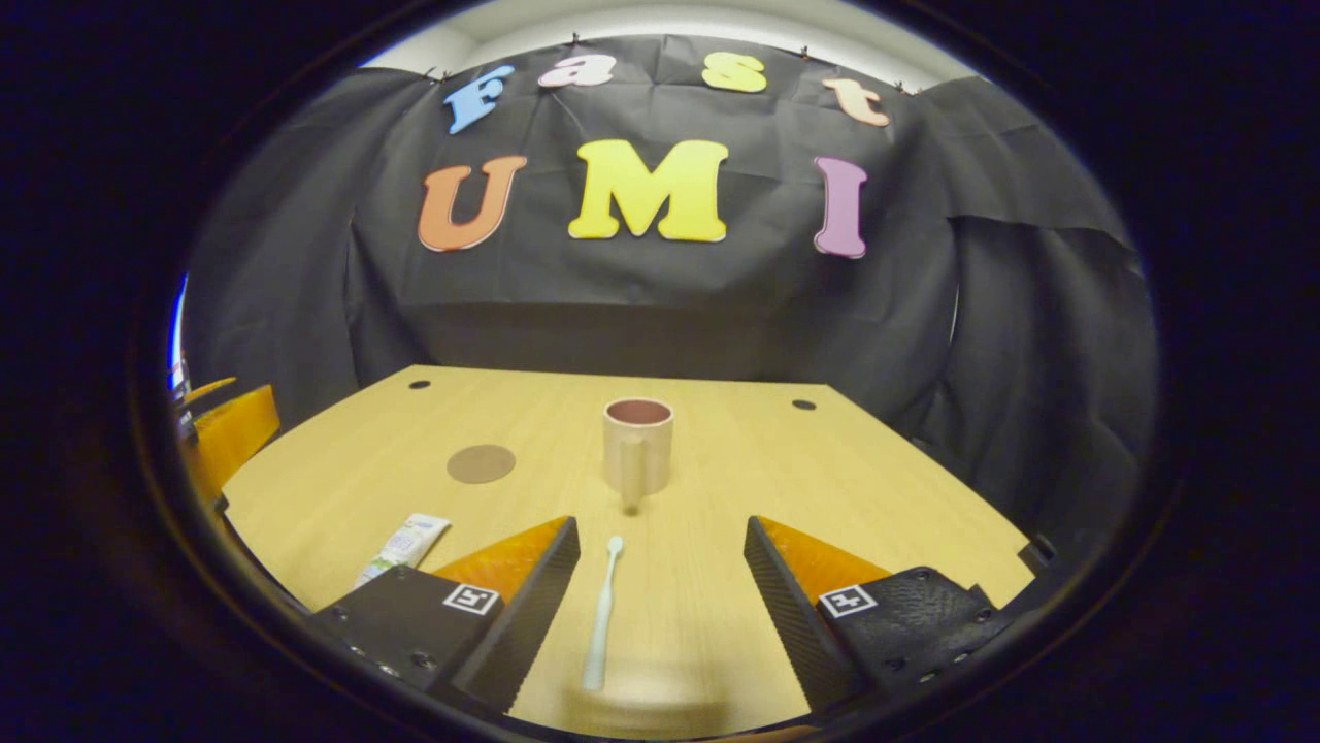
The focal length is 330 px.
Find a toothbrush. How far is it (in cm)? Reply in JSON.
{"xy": [601, 613], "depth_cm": 18.3}
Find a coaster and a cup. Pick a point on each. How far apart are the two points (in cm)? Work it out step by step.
Coaster: pixel (480, 463), depth ≈ 36.3 cm
Cup: pixel (638, 445), depth ≈ 29.4 cm
Offset in the image plane ≈ 21.7 cm
Depth offset = 36.3 - 29.4 = 6.9 cm
Straight-line distance = √(offset in the image plane² + depth offset²) = √(21.7² + 6.9²) = 22.8 cm
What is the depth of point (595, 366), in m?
0.764
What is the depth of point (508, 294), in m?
0.700
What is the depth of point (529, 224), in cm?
66.5
